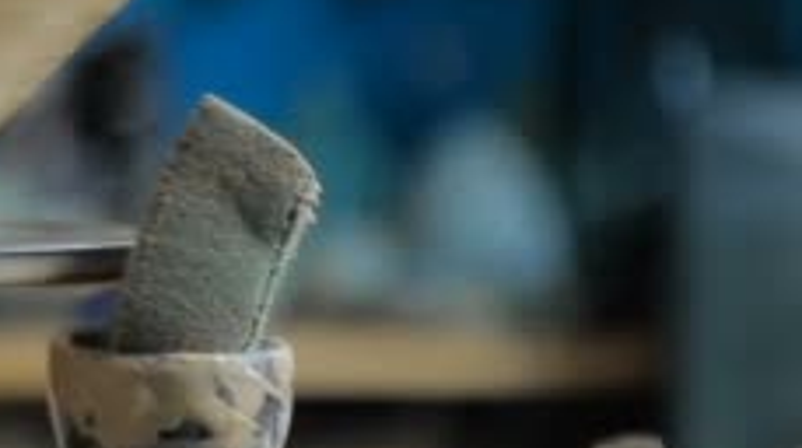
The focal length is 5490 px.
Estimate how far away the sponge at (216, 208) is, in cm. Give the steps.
Edges: (227, 100), (123, 353)
Actual size ≈ 7.5 cm
Size in the image = √((227 − 123)² + (353 − 100)²) = 274 px
Depth = focal length × actual size ÷ size in the image = 5490 × 7.5 ÷ 274 = 150.3 cm
